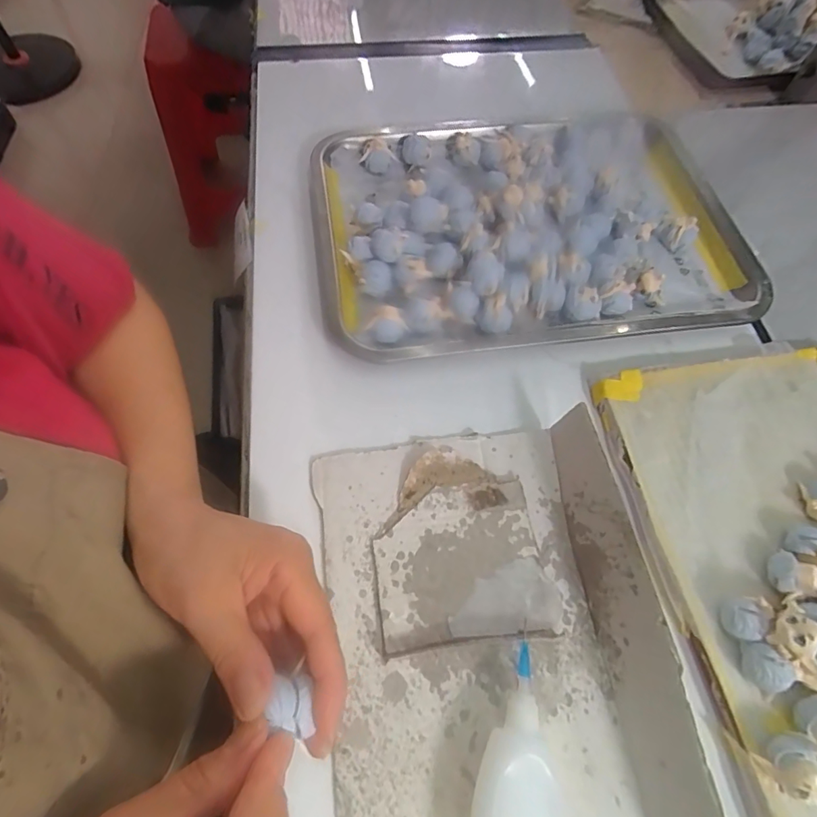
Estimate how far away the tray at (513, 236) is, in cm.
41.8
